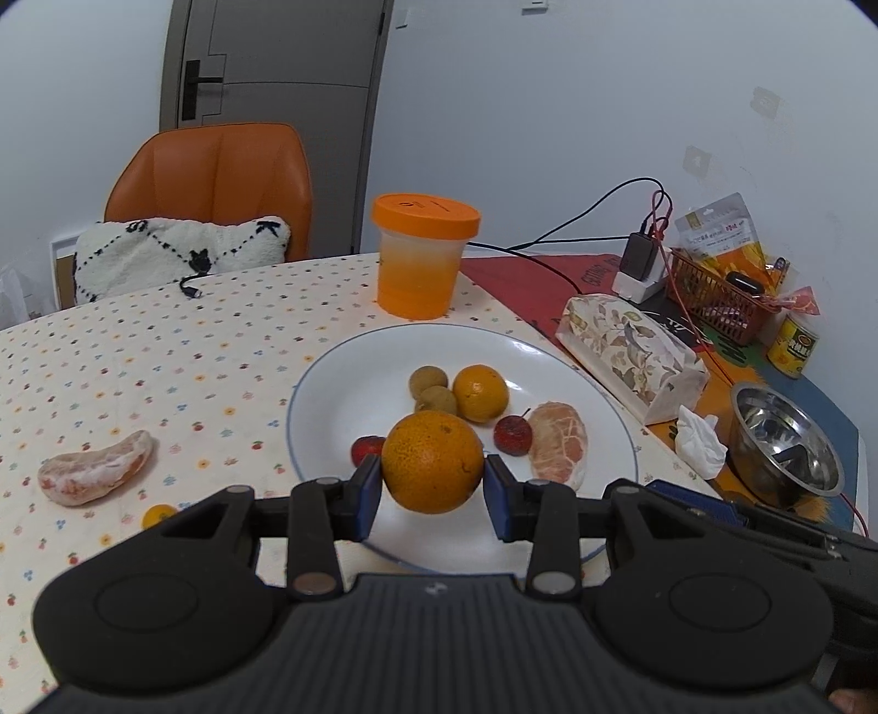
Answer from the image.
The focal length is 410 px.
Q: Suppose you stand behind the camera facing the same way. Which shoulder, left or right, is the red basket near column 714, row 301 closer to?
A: Right
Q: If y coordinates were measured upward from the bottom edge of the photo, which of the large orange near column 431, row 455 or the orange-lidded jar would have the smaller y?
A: The large orange
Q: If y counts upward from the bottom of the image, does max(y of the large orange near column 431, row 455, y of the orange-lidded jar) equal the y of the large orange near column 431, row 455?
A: No
